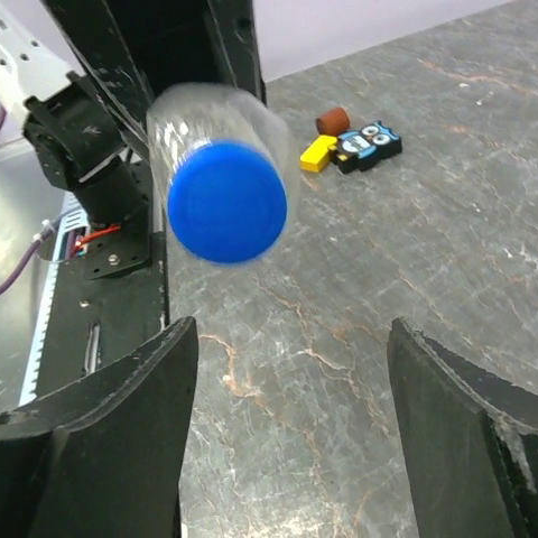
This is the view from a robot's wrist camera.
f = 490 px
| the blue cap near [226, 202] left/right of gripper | left |
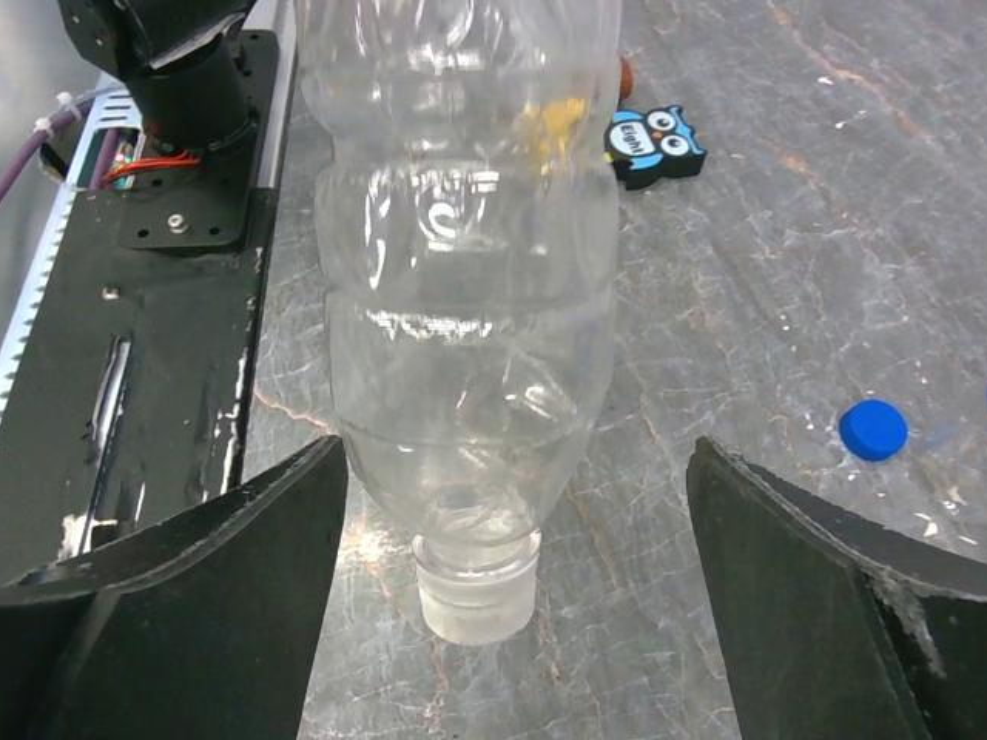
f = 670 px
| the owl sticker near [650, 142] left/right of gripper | right |
